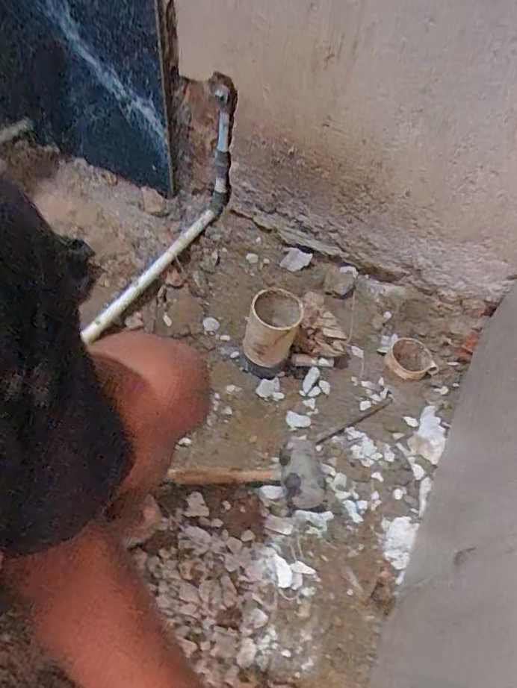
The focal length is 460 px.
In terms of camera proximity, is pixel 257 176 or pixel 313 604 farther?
pixel 257 176

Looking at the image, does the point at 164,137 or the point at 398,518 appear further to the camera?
the point at 164,137

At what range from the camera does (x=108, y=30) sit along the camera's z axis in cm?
100.4

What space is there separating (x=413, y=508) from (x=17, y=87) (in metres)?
1.31

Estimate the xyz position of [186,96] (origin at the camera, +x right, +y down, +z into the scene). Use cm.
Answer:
(-16.3, -56.1, 105.2)

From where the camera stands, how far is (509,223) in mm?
864

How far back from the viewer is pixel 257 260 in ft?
3.84

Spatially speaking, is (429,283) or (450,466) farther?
(429,283)

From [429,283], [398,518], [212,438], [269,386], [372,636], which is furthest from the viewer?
[429,283]

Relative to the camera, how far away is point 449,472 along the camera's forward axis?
31.70 inches

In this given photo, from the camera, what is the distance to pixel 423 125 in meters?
0.81

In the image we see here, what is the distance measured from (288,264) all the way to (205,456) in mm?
545

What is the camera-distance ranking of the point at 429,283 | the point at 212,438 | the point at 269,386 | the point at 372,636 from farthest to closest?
the point at 429,283, the point at 269,386, the point at 212,438, the point at 372,636

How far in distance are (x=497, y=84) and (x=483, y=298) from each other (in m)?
0.43

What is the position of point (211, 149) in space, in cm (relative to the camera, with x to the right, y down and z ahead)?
(-11.3, -47.1, 112.4)

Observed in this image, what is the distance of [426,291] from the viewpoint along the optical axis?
106.4 centimetres

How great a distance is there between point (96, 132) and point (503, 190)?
3.181ft

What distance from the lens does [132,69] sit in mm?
1034

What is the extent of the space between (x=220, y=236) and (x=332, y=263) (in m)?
0.30

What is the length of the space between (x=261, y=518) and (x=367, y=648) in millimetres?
231

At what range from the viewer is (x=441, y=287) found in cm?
104.1

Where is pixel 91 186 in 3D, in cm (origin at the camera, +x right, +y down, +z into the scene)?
(-45.6, -43.1, 126.8)

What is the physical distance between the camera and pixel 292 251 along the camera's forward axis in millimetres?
1153
